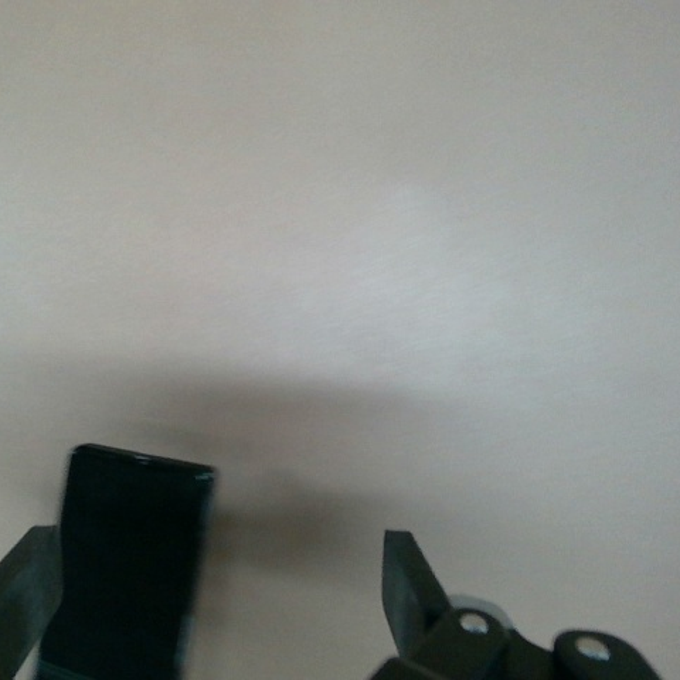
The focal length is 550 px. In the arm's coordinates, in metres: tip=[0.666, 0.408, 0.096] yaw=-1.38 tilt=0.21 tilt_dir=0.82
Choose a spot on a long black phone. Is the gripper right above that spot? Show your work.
Long black phone: pixel (125, 560)
Where the gripper would land: (264, 478)
Gap right in the image ~ -0.060 m
Gap up in the image ~ -0.033 m
Image right, in the arm's axes = (cos(yaw), sin(yaw)) = (cos(-1.38), sin(-1.38)) = (0.190, -0.982)
Image up, in the arm's axes = (-sin(yaw), cos(yaw)) = (0.982, 0.190)
Move = gap right * image right + gap up * image up = -0.060 * (0.190, -0.982) + (-0.033) * (0.982, 0.190) = (-0.044, 0.053) m
Target = tip + move = (0.666, 0.408) + (-0.044, 0.053) = (0.622, 0.461) m
Distance to move = sqrt((-0.044)**2 + 0.053**2) = 0.069 m
Lined up (within 0.02 m)? 0.069 >= 0.02, so no
